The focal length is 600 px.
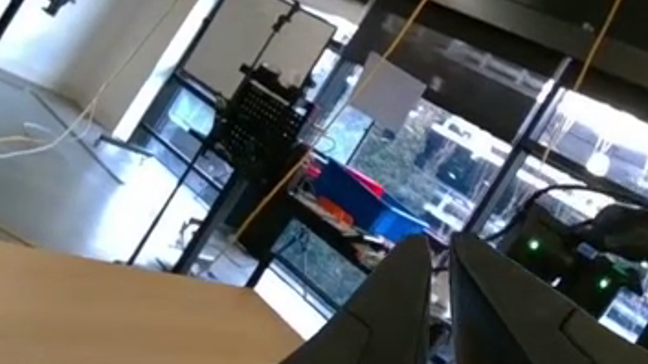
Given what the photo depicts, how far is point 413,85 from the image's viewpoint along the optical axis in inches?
148.16

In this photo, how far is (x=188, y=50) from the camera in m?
4.85

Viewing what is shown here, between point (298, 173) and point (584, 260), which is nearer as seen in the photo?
point (584, 260)

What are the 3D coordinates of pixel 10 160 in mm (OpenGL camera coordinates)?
(-1754, 124, -3500)

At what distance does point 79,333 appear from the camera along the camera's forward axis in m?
0.27

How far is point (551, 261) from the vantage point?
60.1 cm

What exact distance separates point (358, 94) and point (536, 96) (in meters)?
1.14

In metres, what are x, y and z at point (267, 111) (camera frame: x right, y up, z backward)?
(-0.247, 0.318, -2.681)

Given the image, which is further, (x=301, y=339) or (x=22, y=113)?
(x=22, y=113)

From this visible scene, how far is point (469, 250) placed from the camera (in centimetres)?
9.4

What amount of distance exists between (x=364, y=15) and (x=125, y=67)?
199.7cm

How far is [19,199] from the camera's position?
122.03 inches

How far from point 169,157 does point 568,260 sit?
4.55 m

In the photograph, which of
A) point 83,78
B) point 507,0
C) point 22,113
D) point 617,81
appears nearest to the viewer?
point 617,81

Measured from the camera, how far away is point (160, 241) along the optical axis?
11.797ft

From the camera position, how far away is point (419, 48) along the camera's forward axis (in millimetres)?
3959

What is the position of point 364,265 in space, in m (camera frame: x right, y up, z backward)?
(0.160, -0.318, -2.290)

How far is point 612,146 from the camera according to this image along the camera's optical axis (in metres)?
3.25

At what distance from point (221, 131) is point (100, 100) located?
2.52 metres

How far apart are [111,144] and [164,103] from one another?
0.52 m

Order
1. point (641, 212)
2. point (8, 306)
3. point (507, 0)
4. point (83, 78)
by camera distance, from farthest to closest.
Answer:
1. point (83, 78)
2. point (507, 0)
3. point (641, 212)
4. point (8, 306)

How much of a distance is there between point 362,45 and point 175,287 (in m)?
3.94

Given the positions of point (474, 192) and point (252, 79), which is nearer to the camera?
point (252, 79)
